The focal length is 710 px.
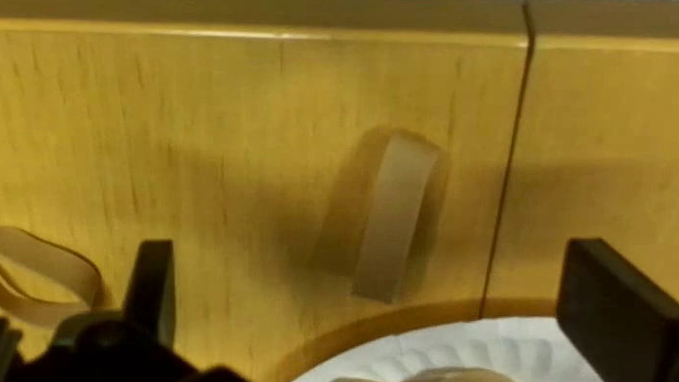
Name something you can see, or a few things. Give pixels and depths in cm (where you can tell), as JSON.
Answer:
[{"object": "flat strip", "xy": [397, 220], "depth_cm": 20.6}, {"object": "ring", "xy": [32, 275]}]

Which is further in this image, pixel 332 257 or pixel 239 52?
pixel 332 257

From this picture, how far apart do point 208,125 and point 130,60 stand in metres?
0.029

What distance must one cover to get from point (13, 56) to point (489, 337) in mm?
167

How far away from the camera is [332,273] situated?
23.4 centimetres

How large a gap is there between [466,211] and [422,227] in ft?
0.046

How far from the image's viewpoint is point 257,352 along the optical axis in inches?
10.28

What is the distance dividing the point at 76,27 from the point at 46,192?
0.211 feet

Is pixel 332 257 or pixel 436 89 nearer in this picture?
pixel 436 89

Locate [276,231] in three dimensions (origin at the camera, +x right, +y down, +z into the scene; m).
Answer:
(-0.020, 0.013, 0.226)

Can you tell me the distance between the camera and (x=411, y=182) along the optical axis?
7.91 inches

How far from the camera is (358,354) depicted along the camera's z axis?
9.34 inches

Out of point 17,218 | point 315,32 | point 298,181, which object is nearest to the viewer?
point 315,32

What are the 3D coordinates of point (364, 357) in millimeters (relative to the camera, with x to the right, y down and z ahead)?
(8, 55, 238)

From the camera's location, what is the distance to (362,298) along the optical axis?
238mm

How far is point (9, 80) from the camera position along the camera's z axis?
0.207 metres

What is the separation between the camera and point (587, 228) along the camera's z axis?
0.679 feet

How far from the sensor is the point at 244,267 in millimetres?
238
